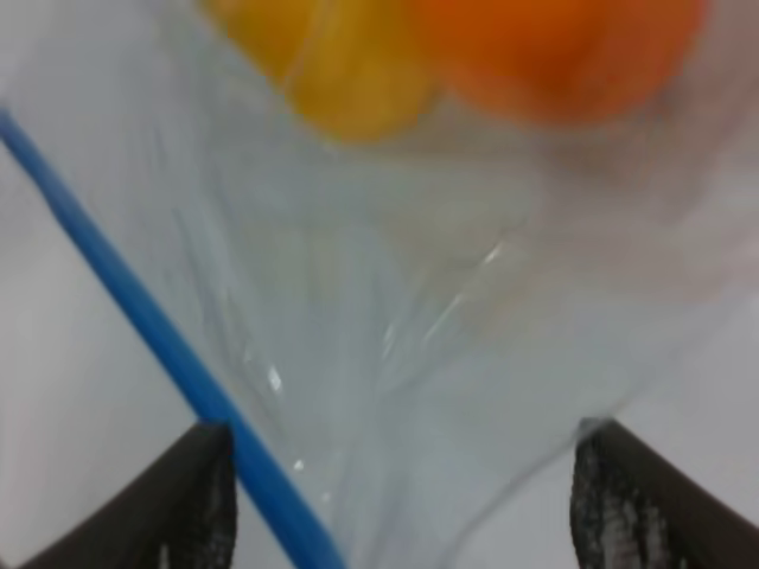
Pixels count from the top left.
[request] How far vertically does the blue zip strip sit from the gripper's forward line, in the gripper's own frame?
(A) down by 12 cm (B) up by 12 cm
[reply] A
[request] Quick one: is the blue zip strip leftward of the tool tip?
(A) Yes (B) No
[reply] A
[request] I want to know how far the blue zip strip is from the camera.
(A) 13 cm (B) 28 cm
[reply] B
